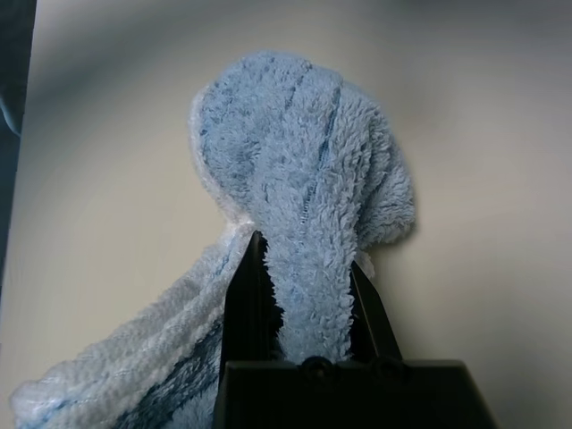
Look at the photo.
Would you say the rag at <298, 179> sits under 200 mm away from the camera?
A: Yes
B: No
A: Yes
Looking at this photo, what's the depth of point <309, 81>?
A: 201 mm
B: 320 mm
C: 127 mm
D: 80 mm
C: 127 mm
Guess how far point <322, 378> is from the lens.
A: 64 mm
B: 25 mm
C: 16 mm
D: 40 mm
A: 64 mm
